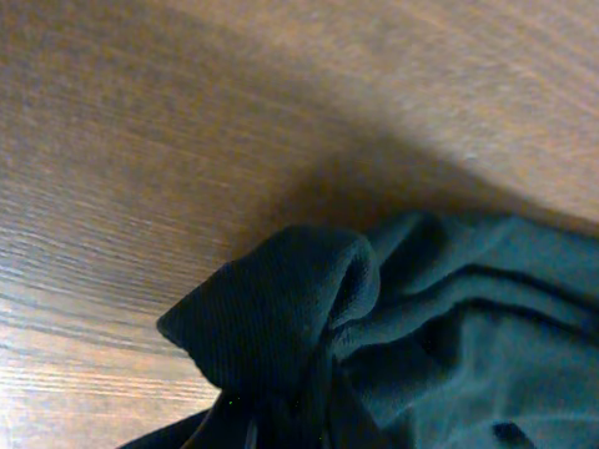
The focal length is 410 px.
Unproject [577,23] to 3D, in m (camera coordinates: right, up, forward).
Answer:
(0.129, 0.094, 0.189)

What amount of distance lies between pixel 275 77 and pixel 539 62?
127mm

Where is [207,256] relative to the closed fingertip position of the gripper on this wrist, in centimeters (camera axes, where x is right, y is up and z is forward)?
(-3.7, 2.0, 7.7)

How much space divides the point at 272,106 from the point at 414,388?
0.497ft

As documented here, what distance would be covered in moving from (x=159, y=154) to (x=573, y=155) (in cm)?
20.4

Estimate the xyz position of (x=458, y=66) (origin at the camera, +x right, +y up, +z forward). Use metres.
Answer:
(0.070, 0.069, 0.178)

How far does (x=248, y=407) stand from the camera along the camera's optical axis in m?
0.07

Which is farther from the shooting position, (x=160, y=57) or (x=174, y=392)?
(x=174, y=392)

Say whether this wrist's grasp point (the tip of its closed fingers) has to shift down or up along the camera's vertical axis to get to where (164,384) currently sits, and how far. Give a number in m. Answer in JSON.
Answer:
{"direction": "down", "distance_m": 0.039}

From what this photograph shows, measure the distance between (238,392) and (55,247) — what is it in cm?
11.9

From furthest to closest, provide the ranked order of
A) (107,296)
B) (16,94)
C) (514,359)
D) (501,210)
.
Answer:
(514,359)
(501,210)
(107,296)
(16,94)

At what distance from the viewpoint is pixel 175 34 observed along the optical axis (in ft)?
0.47

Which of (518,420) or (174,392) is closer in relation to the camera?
(174,392)

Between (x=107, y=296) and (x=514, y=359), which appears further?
(x=514, y=359)

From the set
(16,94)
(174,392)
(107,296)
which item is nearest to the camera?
(16,94)

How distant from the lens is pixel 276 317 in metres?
0.09

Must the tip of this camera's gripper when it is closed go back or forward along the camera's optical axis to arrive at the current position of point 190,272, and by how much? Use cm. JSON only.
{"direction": "forward", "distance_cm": 7.6}

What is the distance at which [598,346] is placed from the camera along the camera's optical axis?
0.24 m

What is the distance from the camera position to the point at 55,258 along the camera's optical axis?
155 mm

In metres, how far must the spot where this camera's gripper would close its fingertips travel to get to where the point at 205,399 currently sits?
0.12

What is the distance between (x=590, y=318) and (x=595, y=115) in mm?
120

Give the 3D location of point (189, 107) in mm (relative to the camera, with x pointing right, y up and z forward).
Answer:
(-42, 44, 153)

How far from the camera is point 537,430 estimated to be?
0.832 ft

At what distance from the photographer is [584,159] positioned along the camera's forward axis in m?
0.21

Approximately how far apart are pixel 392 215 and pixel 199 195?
89 millimetres

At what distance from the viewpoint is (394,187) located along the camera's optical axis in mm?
187

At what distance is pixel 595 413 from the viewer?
244mm
